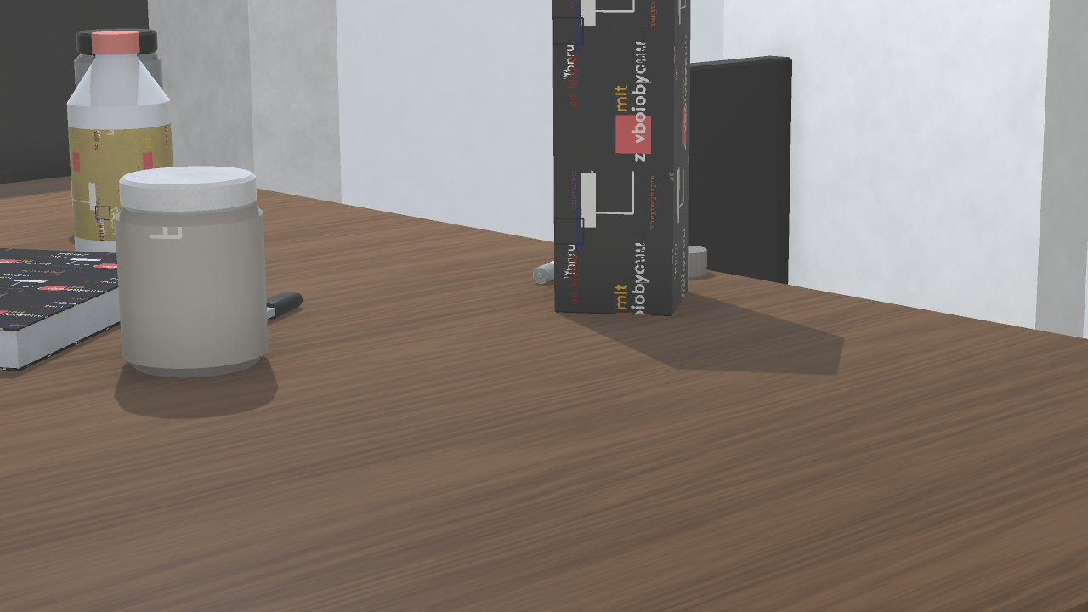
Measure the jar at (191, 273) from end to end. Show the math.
Physical size ≈ 10.6 cm
Edges: (186, 167), (196, 377)
Size in the image = sqrt((196 - 186)^2 + (377 - 167)^2) = 210 px
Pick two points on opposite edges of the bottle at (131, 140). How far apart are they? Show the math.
Physical size ≈ 6.4 cm
Edges: (68, 144), (170, 139)
Size in the image = sqrt((170 - 68)^2 + (144 - 139)^2) = 102 px
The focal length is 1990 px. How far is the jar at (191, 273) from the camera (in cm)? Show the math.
Distance from the camera = focal length * physical size / size in the image = 1990 * 10.6 / 210 = 100.4 cm
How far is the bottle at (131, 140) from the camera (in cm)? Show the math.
Distance from the camera = focal length * physical size / size in the image = 1990 * 6.4 / 102 = 124.9 cm
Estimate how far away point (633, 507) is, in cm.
76.9
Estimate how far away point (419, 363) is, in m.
1.004
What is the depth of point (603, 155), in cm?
109.7
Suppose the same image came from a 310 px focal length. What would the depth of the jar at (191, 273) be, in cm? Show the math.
Distance from the camera = focal length * physical size / size in the image = 310 * 10.6 / 210 = 15.6 cm
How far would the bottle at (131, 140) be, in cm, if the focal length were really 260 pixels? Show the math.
Distance from the camera = focal length * physical size / size in the image = 260 * 6.4 / 102 = 16.3 cm
